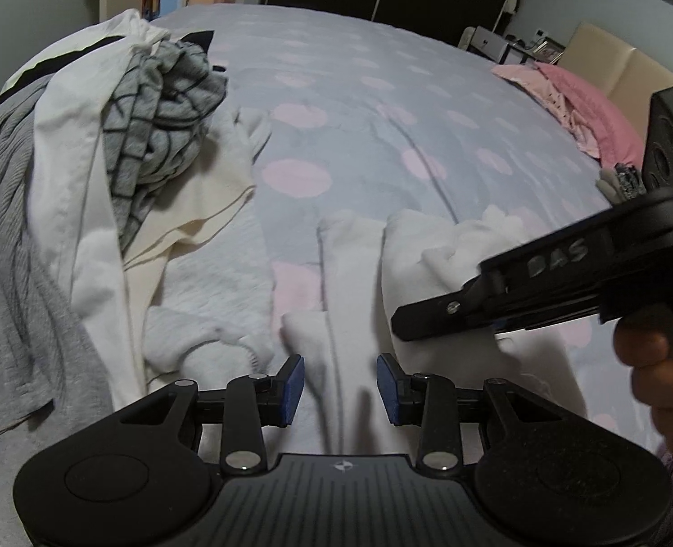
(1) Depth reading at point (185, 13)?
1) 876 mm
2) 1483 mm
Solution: 1
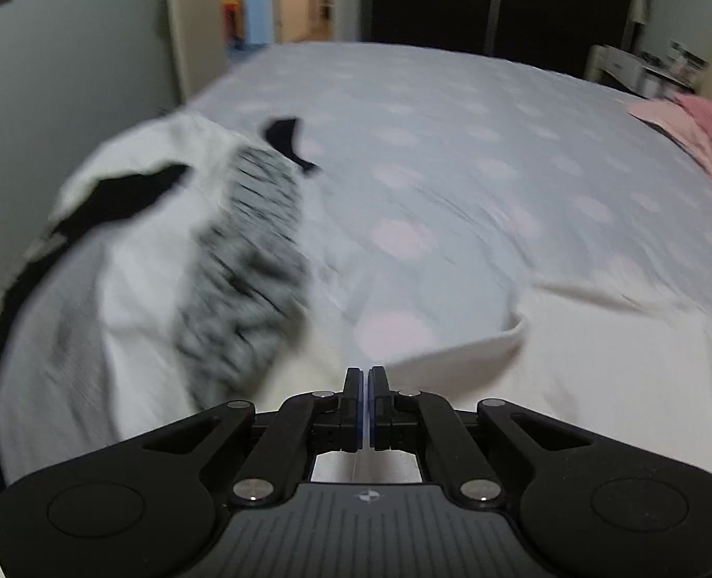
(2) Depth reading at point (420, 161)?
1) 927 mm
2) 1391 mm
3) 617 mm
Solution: 3
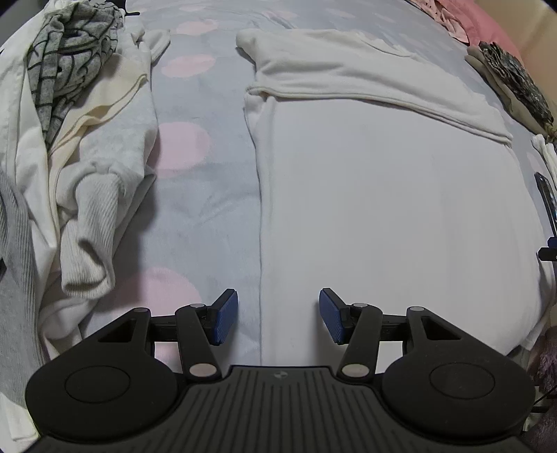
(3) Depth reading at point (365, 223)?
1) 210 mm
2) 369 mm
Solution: 1
